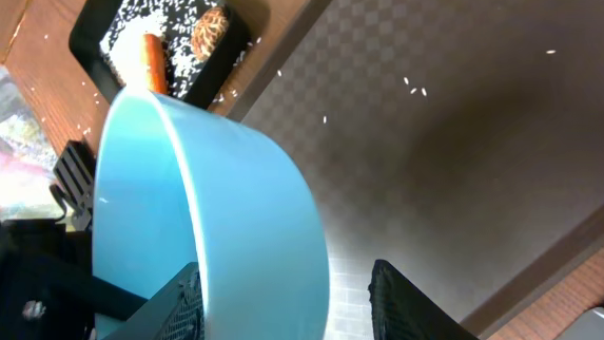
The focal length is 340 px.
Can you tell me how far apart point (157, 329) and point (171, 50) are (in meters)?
0.439

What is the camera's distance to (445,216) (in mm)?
269

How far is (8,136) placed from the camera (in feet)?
2.621

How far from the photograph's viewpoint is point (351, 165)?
0.309 meters

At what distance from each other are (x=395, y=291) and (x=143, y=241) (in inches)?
5.12

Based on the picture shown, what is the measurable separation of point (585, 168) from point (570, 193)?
1.9cm

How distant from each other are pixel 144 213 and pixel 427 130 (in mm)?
220

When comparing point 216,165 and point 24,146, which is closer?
point 216,165

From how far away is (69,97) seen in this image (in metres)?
0.548

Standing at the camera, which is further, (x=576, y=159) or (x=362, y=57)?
(x=362, y=57)

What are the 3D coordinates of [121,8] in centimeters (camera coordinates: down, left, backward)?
(-23.9, 26.8, -49.2)

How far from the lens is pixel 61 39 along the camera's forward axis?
1.897ft

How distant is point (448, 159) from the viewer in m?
0.272

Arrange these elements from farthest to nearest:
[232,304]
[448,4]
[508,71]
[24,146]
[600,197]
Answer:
[24,146]
[448,4]
[508,71]
[600,197]
[232,304]

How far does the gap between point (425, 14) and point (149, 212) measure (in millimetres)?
267

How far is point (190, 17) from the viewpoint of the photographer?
0.421 meters

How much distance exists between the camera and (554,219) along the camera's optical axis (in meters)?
0.237

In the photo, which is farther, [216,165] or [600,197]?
[600,197]

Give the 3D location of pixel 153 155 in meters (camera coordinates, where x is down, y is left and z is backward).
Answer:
(-0.006, 0.067, -0.153)

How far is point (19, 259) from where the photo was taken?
12.8 cm

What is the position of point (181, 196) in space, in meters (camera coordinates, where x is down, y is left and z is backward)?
(0.013, 0.060, -0.168)

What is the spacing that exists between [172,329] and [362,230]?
0.807ft

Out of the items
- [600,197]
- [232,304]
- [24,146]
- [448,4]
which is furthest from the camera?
[24,146]
